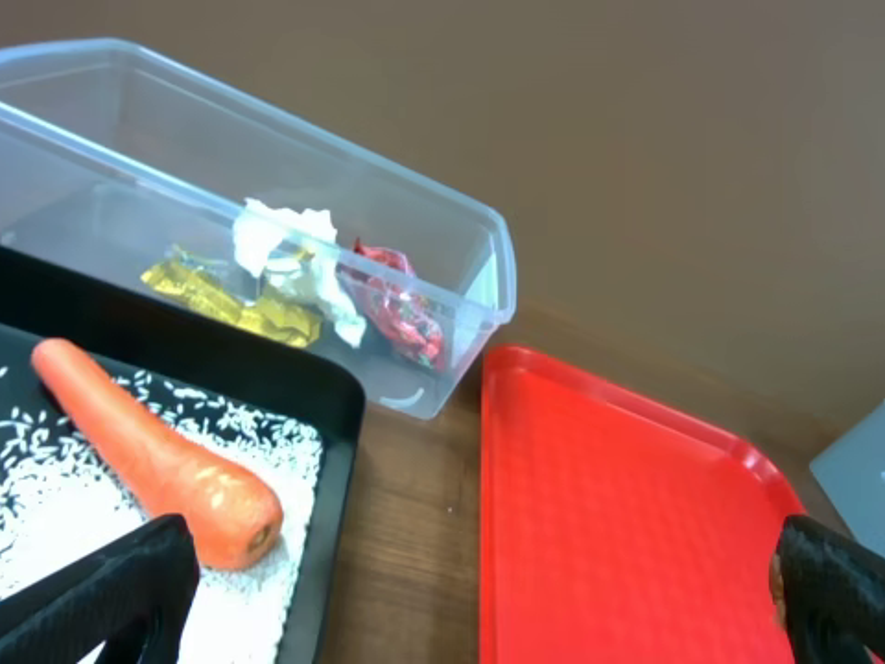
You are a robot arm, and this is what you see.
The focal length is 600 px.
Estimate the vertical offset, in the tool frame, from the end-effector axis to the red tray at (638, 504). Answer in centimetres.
down by 22.3
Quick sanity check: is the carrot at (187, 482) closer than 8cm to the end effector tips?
no
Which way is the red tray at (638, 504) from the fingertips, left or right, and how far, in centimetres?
right by 10.6
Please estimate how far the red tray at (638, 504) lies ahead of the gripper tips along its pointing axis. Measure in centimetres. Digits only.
25.7
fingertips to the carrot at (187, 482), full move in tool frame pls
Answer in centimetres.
left by 12.0, down by 8.5, forward by 11.6
